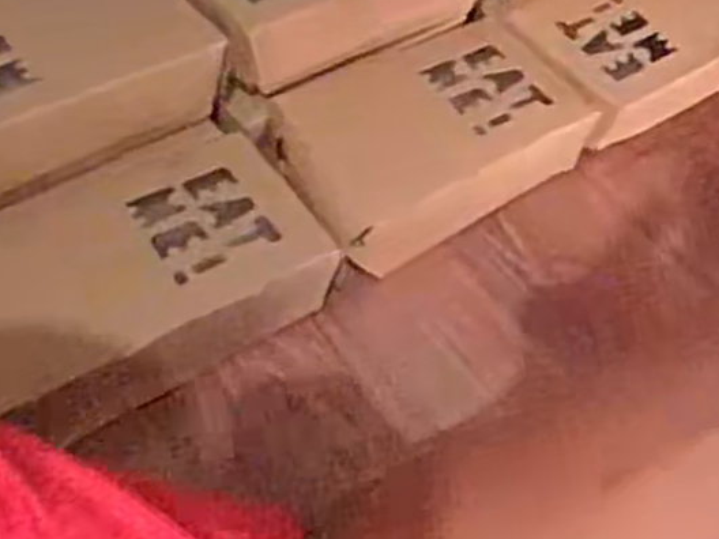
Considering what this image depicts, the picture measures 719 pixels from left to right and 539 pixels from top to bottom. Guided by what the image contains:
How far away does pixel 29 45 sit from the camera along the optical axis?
1.569ft

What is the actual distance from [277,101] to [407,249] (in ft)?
0.329

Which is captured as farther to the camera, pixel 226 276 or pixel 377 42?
pixel 377 42

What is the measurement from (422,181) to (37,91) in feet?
0.562

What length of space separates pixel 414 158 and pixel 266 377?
0.124 metres

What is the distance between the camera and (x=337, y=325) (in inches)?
20.51

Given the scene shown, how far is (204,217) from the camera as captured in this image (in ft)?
1.594

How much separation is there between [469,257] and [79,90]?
203mm

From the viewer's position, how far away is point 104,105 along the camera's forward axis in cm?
46.6

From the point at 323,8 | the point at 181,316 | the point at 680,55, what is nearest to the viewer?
the point at 181,316

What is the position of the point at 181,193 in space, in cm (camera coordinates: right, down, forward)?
(-8.0, -3.5, 49.6)

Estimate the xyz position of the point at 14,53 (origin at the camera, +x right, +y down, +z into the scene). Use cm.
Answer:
(-14.7, -9.4, 47.4)

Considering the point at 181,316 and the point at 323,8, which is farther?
the point at 323,8

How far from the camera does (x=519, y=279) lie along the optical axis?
536mm

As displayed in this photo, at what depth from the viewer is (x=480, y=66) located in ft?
1.809

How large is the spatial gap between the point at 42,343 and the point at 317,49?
187mm

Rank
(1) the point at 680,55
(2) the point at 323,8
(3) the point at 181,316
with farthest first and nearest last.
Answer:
(1) the point at 680,55, (2) the point at 323,8, (3) the point at 181,316

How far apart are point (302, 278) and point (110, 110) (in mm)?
109

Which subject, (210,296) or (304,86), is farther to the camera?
(304,86)

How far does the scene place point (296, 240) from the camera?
1.569 ft

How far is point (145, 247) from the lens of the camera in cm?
47.2

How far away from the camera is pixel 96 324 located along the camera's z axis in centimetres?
45.1

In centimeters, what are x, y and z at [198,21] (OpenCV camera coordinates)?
(-7.3, -11.5, 49.2)
